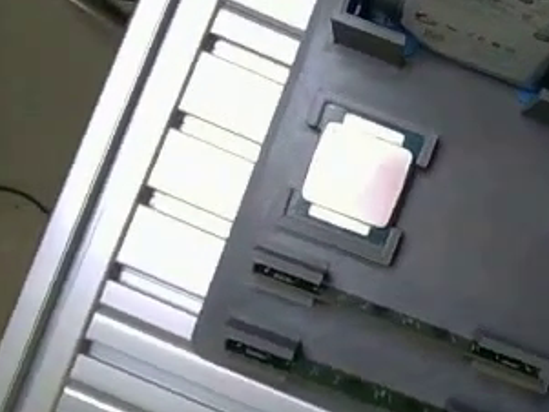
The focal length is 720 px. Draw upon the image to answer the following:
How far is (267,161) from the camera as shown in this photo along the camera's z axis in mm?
343

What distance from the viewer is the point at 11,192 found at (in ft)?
4.25

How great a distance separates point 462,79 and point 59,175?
105.1 centimetres

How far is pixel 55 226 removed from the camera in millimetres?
361

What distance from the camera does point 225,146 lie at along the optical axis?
356mm

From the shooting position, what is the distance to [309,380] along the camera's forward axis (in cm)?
32.7

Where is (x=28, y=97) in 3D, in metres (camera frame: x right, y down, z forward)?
(-0.415, -0.182, 1.294)

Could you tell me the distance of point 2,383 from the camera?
0.36 metres

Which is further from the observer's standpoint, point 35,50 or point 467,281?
point 35,50

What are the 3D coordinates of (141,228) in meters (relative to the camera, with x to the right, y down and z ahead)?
(-0.063, 0.012, 0.357)

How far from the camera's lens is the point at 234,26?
35.6 centimetres

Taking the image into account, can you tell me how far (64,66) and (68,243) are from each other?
99.2 cm

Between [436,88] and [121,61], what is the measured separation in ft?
0.50

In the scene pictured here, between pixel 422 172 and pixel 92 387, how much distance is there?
193 millimetres

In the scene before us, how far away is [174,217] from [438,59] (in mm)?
146

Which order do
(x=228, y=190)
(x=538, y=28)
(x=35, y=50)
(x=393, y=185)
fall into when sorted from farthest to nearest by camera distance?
(x=35, y=50)
(x=228, y=190)
(x=393, y=185)
(x=538, y=28)

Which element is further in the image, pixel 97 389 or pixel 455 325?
pixel 97 389

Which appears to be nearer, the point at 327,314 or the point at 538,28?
the point at 538,28

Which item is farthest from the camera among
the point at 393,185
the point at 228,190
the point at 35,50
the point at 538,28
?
the point at 35,50

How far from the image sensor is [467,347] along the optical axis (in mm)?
318

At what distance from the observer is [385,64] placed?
0.34 m

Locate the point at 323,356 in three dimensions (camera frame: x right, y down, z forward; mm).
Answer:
(23, 71, 335)

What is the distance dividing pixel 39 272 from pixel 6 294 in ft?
3.30
